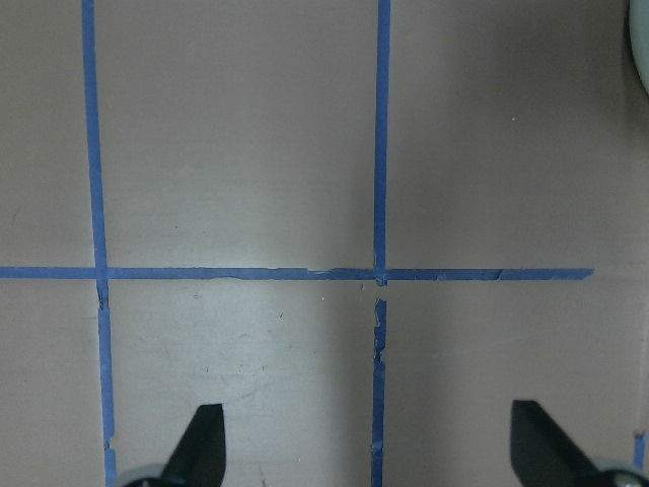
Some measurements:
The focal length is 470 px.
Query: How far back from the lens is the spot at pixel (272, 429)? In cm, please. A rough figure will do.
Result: Looking through the camera, the spot at pixel (272, 429) is about 42 cm away.
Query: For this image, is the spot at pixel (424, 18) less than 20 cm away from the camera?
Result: No.
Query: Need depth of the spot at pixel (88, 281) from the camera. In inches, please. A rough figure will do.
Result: The distance from the camera to the spot at pixel (88, 281) is 16 in.
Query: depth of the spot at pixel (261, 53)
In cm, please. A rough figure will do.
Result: The distance between the lens and the spot at pixel (261, 53) is 38 cm.
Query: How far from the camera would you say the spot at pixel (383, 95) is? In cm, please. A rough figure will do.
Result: In camera coordinates, the spot at pixel (383, 95) has a depth of 39 cm.
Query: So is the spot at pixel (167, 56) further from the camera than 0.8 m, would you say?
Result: No.
